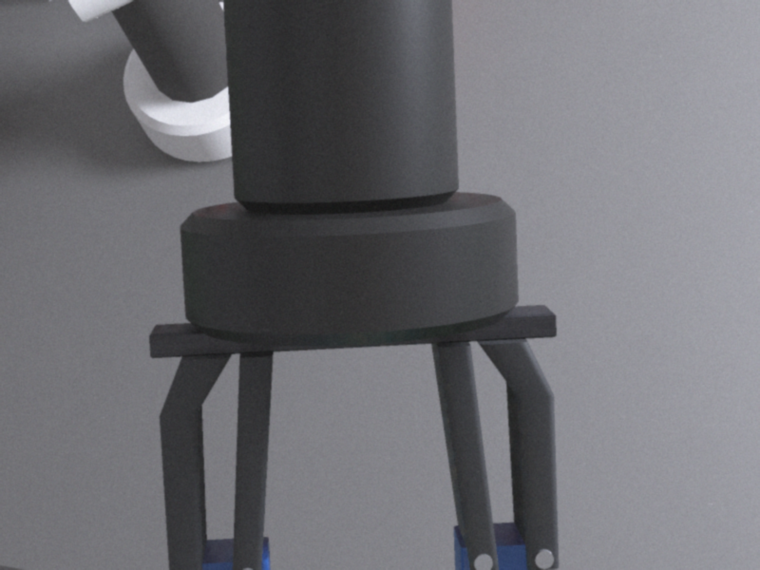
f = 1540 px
1. Between the spot at pixel 276,426 and the spot at pixel 522,362, which is nearer the lens?
spot at pixel 522,362
2. What's the spatial distance between the spot at pixel 522,362 and the spot at pixel 195,340, in millimeters? Digits only.
79
3. Which is farther from the spot the photo was taken from, the spot at pixel 220,12 or the spot at pixel 195,340?
spot at pixel 220,12
4. The spot at pixel 544,361 is how far from the camera, in millimeters? Digits only.
760
5. Camera-to-spot at pixel 165,319 range, in millimeters? Digits only.
816
6. How far does the camera sit from the spot at pixel 523,493, in millimeters? Digits only.
377
